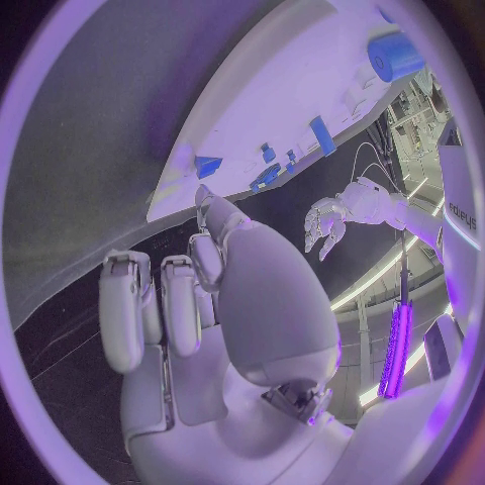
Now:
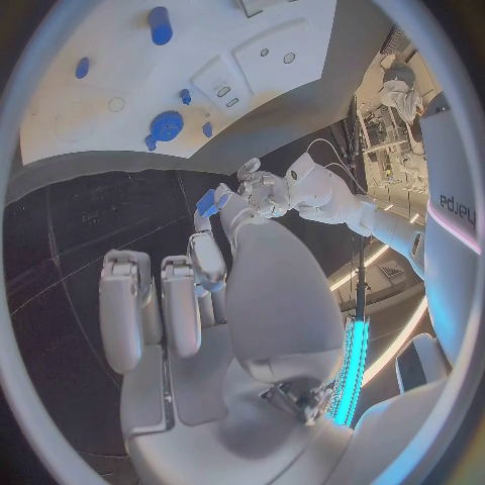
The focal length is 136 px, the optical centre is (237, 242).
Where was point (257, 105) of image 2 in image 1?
hidden
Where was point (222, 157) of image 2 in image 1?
[283, 176]
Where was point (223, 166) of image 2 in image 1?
[281, 182]
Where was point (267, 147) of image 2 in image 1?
[316, 159]
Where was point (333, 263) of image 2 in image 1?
[377, 252]
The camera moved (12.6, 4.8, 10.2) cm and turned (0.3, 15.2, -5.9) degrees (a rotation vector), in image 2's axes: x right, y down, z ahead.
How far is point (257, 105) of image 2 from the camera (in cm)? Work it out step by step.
In image 1: hidden, so can't triangulate
Estimated depth ≈ 25.1 cm
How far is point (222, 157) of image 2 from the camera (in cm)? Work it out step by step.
In image 1: (283, 176)
Lens distortion: too large to triangulate
Estimated depth ≈ 46.5 cm
